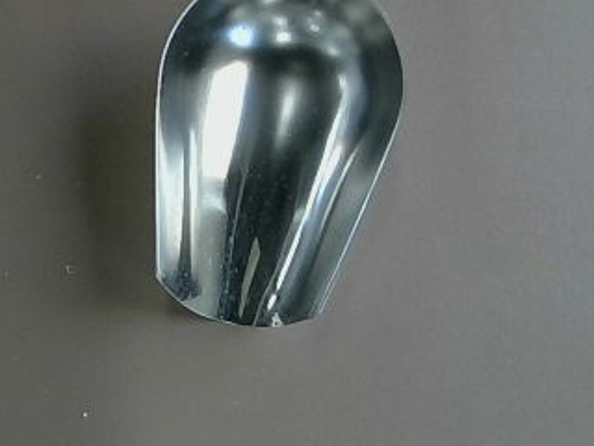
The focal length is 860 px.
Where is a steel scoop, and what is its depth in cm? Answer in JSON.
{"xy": [279, 88], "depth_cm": 35.5}
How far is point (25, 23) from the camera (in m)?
0.384
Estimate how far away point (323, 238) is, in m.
0.347
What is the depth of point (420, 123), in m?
0.372
